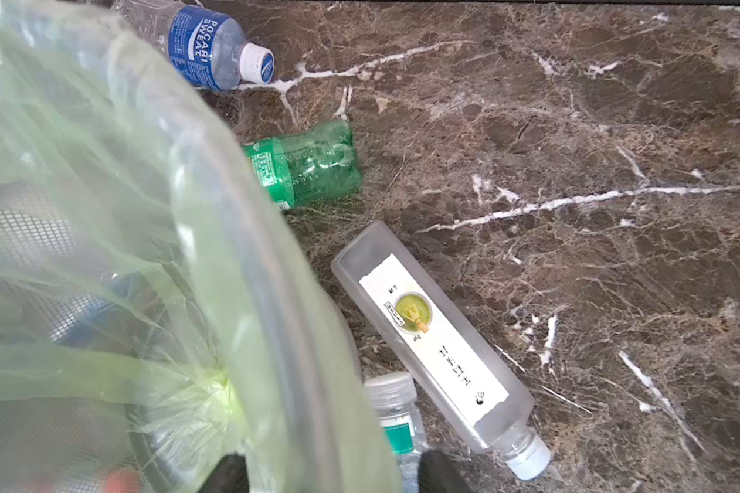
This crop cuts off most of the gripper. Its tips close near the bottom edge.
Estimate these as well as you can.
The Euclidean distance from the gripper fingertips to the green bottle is 261 mm.
